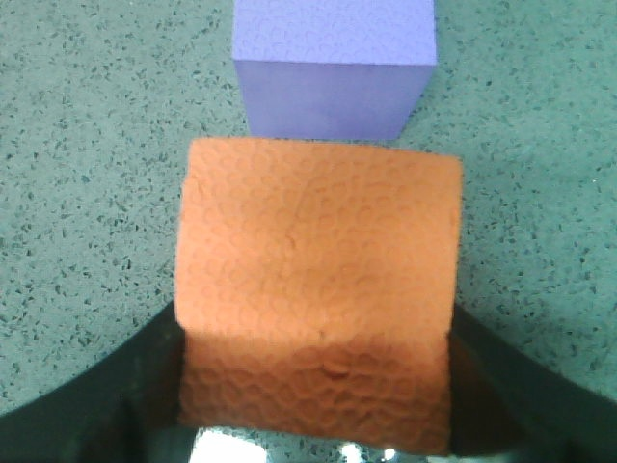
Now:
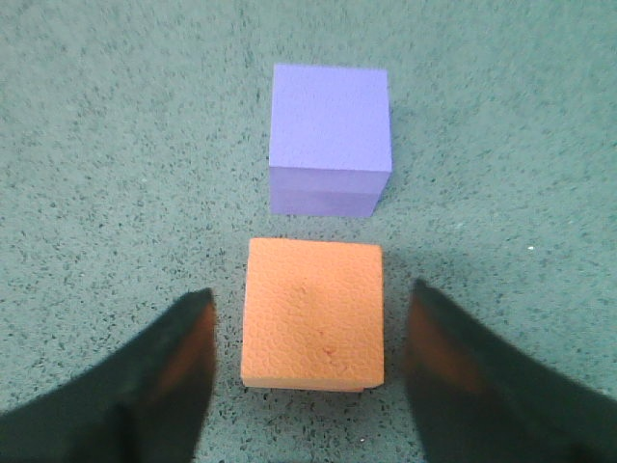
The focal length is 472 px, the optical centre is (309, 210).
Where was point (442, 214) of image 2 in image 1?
[503, 133]
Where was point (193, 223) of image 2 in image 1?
[139, 152]
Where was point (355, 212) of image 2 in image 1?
[373, 133]
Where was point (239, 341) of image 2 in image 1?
hidden
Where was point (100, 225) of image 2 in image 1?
[8, 156]
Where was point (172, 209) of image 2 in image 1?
[109, 132]
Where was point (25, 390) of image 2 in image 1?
out of view
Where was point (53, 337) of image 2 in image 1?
out of view
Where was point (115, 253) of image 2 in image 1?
[30, 196]
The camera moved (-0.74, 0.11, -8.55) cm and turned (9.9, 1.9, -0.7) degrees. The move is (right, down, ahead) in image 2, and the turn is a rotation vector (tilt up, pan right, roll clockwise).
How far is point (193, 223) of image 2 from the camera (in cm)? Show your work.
Same point in image 1: (139, 152)
Lens distortion: small
Without the rotation = (139, 152) rotated by (-9.9, -1.9, 0.7) degrees = (122, 231)
Disparity in x = 122 − 193 = -71 px
Pixels from centre = 122 − 309 = -187 px
Depth = (focal length × move right − pixels from centre × move ahead) ÷ disparity = (472 × (-0.74) − (-187) × (-8.55)) ÷ (-71) = (-349.28 − 1598.85) ÷ (-71) = -1948.13 ÷ (-71) = 27.4 cm
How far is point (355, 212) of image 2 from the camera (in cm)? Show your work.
Same point in image 1: (373, 133)
Lens distortion: small
Without the rotation = (373, 133) rotated by (-9.9, -1.9, 0.7) degrees = (357, 216)
Disparity in y = 216 − 212 = 4 px, too small to triangulate
Estimated depth ≈ 28.0 cm
